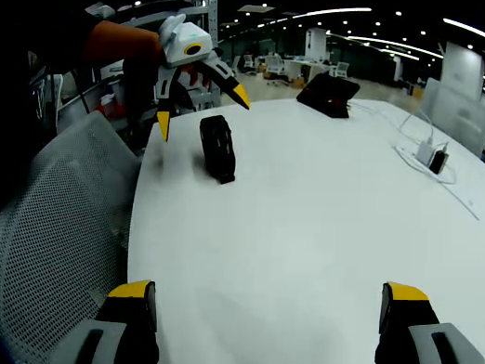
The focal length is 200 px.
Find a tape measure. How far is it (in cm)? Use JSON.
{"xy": [217, 147], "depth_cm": 30.2}
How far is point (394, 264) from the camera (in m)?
0.179
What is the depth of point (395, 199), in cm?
25.7
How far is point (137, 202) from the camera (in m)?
0.249
